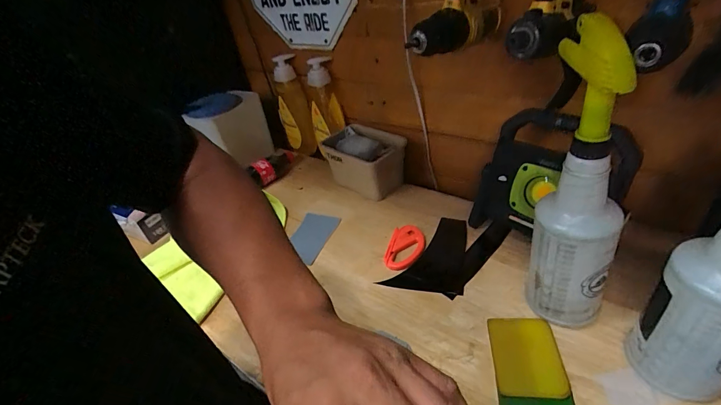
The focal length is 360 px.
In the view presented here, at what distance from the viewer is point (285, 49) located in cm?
87.2

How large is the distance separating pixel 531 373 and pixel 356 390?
1.056ft

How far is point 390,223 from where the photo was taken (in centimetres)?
66.7

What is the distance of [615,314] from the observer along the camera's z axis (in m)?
0.455

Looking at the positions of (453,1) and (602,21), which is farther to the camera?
(453,1)

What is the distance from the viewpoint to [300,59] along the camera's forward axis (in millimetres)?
834

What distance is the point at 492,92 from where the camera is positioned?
0.591 metres

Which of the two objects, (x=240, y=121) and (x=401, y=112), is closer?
(x=401, y=112)

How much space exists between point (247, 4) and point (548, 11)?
0.745 m

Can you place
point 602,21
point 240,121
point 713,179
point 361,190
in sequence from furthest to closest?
point 240,121, point 361,190, point 713,179, point 602,21

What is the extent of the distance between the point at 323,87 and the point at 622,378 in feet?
2.360

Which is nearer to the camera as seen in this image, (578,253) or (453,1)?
(578,253)

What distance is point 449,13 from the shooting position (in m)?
0.435

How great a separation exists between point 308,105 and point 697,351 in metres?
0.760

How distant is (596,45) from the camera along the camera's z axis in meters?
0.305

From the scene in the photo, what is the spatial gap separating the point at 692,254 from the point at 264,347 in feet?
1.238

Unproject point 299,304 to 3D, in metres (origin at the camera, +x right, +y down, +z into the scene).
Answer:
(-0.042, 0.070, 0.245)

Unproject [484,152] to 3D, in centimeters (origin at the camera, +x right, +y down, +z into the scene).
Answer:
(21.8, -8.9, 63.1)

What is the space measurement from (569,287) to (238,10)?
947 millimetres

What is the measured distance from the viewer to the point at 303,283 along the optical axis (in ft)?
0.856

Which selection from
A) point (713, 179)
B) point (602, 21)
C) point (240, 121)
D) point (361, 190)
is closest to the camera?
point (602, 21)

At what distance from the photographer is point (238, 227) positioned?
0.972 ft

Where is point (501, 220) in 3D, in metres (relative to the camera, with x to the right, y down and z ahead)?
(0.229, 0.029, 0.579)
